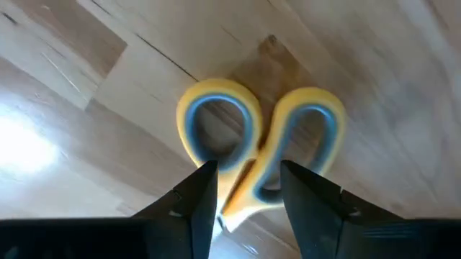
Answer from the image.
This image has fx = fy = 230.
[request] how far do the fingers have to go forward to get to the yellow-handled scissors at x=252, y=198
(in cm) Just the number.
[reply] 1.0
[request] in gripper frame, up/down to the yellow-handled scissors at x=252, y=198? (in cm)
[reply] down by 2.2
